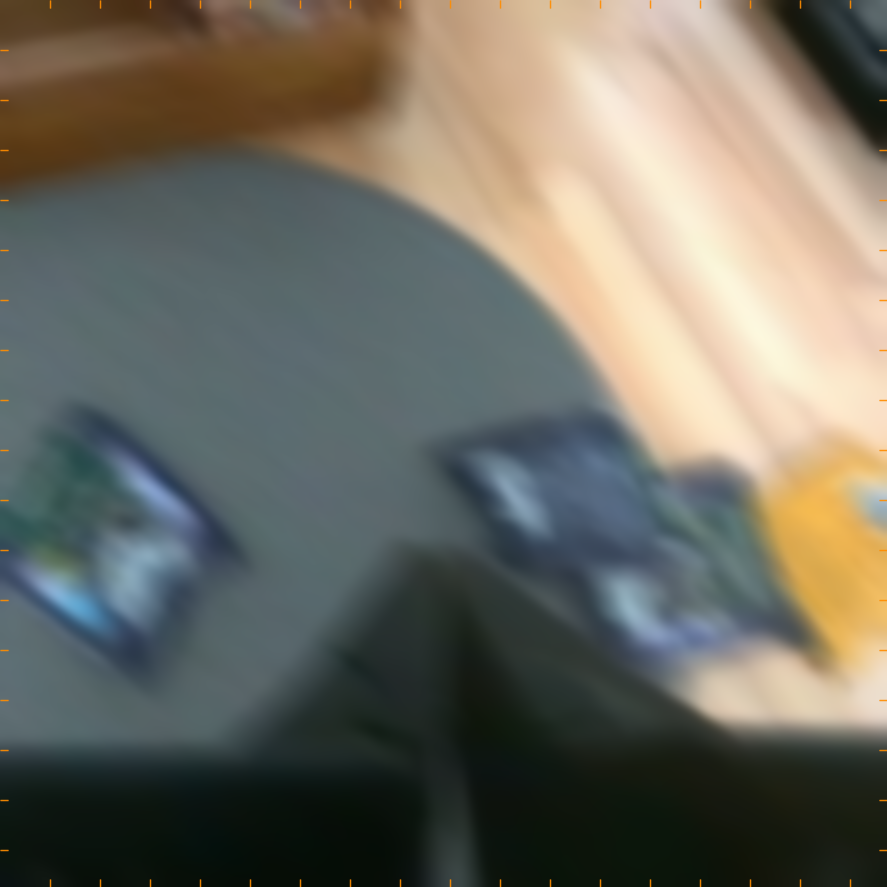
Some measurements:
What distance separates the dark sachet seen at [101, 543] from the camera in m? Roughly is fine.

about 0.26 metres

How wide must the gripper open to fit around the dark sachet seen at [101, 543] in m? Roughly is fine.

about 0.07 metres

